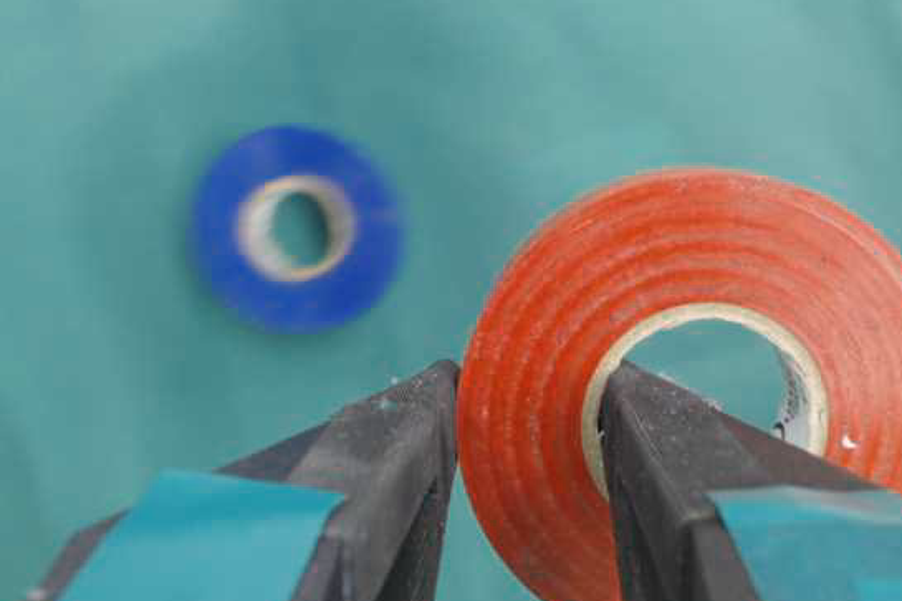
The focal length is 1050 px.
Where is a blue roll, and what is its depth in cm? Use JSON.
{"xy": [277, 163], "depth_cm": 39.1}
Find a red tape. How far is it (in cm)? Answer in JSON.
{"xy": [656, 244], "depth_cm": 14.3}
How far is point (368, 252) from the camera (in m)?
0.388
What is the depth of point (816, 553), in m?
0.090
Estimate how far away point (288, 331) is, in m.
0.390
